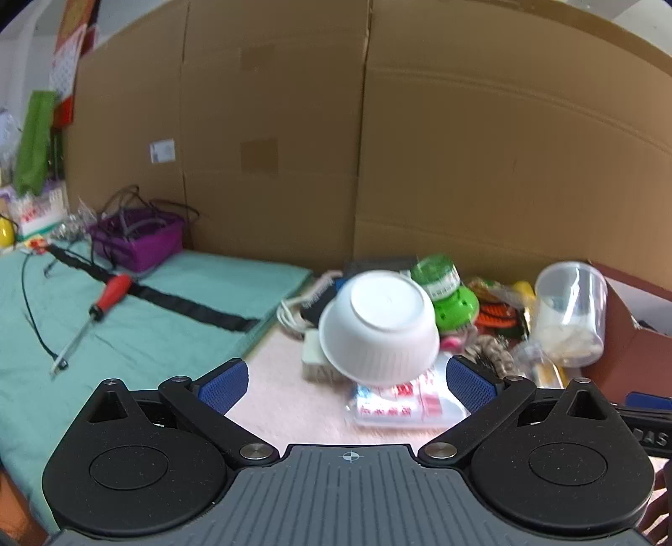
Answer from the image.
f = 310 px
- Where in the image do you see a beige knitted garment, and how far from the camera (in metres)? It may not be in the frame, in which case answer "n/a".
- n/a
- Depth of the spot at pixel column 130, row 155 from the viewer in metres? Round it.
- About 0.52 metres from the camera.
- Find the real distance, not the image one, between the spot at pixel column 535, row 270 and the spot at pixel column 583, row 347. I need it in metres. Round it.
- Estimated: 0.17 metres.
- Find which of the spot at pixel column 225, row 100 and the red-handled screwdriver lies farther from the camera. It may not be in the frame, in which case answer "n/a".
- I think the spot at pixel column 225, row 100.
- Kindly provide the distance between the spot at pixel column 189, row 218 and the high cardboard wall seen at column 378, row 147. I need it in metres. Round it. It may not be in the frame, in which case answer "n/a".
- Approximately 0.38 metres.
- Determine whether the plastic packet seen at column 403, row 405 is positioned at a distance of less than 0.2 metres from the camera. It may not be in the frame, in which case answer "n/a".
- no
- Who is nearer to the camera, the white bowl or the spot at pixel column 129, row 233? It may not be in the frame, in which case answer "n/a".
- the white bowl
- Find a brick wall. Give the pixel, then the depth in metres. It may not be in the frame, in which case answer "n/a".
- n/a
